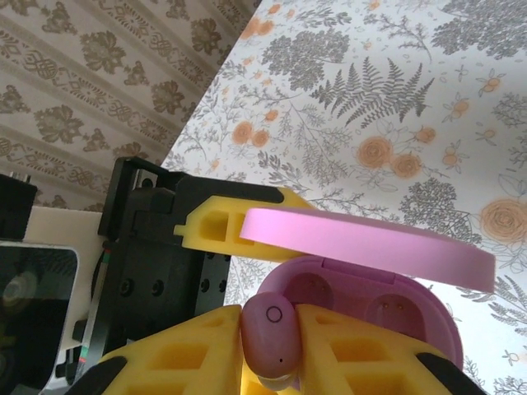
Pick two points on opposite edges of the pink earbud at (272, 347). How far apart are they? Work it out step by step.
Physical size ≈ 2.1 cm
Edge pixels: (265, 292), (276, 378)
Size in pixels = √((276 - 265)² + (378 - 292)²) = 87 px
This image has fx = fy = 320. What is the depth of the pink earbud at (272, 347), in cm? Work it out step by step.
Distance from the camera = focal length × physical size / size in pixels = 320 × 2.1 / 87 = 7.7 cm
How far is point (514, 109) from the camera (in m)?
0.311
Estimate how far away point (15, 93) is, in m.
0.475
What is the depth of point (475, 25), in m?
0.357
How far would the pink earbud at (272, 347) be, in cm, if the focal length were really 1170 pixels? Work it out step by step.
Distance from the camera = focal length × physical size / size in pixels = 1170 × 2.1 / 87 = 28.2 cm
